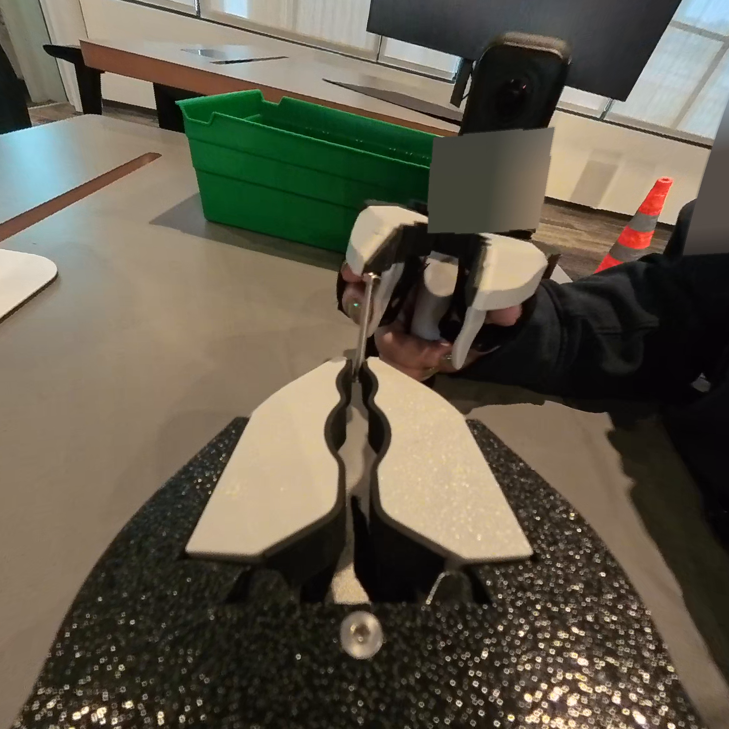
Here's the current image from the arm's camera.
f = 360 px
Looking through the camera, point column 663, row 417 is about 29 cm away.
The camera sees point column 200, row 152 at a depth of 35 cm.
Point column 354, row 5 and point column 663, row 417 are 396 cm apart.
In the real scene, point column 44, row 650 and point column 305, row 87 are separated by 85 cm, point to point.
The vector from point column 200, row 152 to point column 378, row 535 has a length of 40 cm.
